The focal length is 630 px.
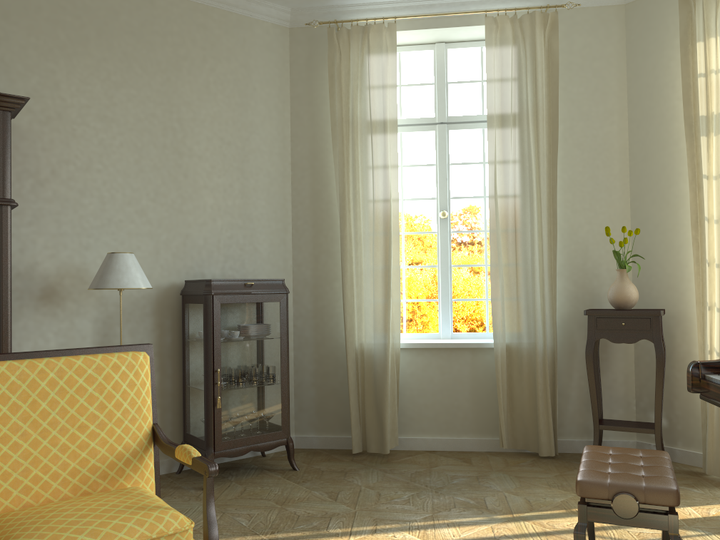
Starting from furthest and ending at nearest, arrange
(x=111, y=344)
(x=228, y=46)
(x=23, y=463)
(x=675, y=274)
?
(x=228, y=46) > (x=675, y=274) > (x=111, y=344) > (x=23, y=463)

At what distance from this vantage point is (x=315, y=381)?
5.19m

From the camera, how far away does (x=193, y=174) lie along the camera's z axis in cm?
474

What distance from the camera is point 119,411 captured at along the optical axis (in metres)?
2.50

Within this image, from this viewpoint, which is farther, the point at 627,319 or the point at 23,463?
the point at 627,319

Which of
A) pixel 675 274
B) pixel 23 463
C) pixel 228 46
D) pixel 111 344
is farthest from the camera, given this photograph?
pixel 228 46

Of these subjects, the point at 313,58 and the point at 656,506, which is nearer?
the point at 656,506

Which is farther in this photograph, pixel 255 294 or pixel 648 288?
pixel 648 288

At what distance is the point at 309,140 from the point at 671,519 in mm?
3878

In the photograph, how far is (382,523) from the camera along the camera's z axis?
11.5ft

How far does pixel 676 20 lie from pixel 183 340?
4.27 metres

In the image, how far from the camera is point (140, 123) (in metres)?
4.52

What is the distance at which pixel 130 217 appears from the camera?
175 inches

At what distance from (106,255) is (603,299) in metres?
3.61

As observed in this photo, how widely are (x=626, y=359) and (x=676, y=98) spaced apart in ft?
6.48

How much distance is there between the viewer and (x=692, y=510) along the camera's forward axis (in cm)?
362

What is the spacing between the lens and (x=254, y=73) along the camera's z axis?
16.7ft

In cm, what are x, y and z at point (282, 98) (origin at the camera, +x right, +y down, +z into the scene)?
(-64, -142, 524)

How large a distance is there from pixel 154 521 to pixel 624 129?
173 inches

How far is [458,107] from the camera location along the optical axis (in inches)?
213

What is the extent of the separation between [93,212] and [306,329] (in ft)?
6.12

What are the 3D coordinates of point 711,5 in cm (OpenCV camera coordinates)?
(237, -178, 426)

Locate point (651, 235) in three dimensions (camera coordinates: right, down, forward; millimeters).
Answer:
(2202, -258, 4768)
